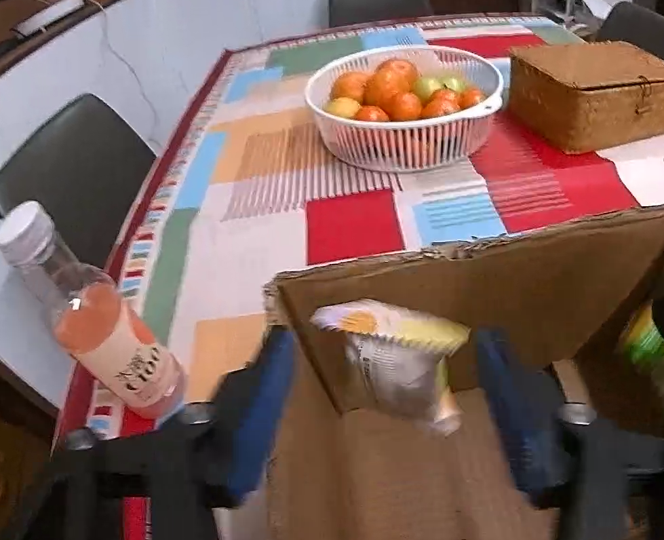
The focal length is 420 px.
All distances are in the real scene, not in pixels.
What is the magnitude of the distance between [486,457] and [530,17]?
1.081 m

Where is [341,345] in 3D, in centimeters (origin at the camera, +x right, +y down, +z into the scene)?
(0.5, 4.1, 22.6)

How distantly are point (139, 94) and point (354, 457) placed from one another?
1.532 metres

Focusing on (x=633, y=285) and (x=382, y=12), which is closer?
(x=633, y=285)

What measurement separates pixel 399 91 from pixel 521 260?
366mm

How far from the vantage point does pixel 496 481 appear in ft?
0.753

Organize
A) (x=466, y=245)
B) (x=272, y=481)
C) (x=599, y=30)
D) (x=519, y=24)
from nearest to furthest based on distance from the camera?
(x=272, y=481), (x=466, y=245), (x=599, y=30), (x=519, y=24)

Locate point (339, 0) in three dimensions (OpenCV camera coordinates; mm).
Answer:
(1, -990, 1314)

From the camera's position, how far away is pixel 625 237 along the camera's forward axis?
0.179 m

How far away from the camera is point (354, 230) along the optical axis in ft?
1.373

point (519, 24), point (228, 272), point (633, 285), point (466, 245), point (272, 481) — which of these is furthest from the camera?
point (519, 24)

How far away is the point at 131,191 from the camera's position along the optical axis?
0.768 meters

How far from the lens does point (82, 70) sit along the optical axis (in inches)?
39.75

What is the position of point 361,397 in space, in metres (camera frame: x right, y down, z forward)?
(0.018, 0.087, 0.273)

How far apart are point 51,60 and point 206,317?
1.031m

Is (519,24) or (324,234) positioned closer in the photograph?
(324,234)

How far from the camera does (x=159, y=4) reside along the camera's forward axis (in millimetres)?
1455

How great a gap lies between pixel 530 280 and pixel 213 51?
1.899 meters

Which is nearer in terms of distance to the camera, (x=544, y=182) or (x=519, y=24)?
(x=544, y=182)

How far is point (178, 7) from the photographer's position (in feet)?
4.924

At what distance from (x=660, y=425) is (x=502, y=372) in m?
0.235

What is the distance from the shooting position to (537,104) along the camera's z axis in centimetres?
45.9

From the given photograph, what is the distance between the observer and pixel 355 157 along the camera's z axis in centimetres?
47.6
